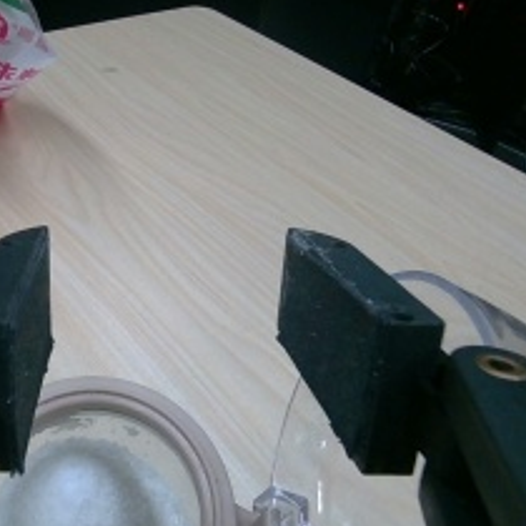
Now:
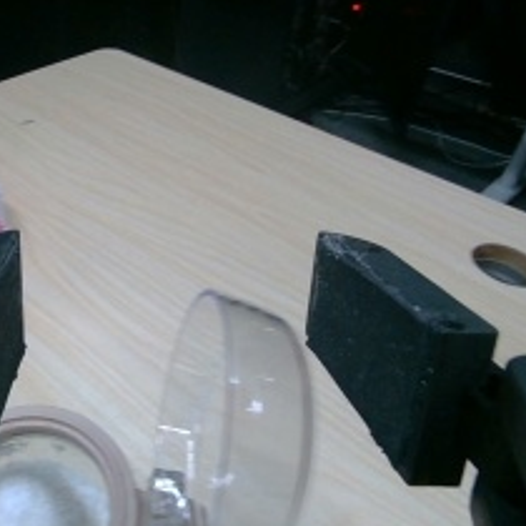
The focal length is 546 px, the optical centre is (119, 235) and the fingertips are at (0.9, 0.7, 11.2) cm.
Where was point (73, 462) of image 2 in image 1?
[144, 449]
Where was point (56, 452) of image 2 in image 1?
[123, 433]
